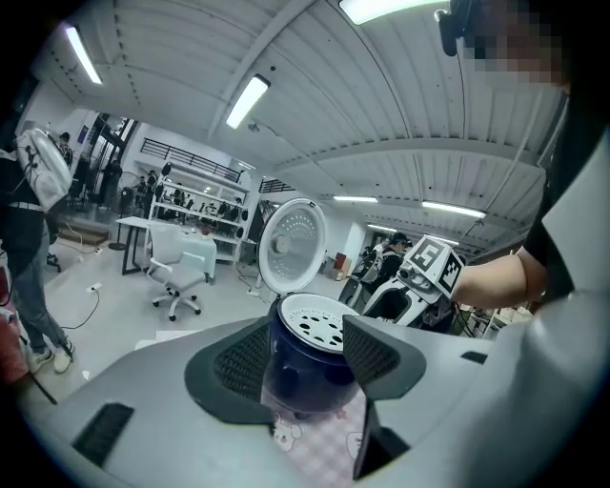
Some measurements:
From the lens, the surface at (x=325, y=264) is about 517 cm away.
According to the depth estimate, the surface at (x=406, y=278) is 23 cm from the camera.
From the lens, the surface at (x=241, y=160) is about 313 cm away.
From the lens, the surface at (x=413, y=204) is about 307 cm away.
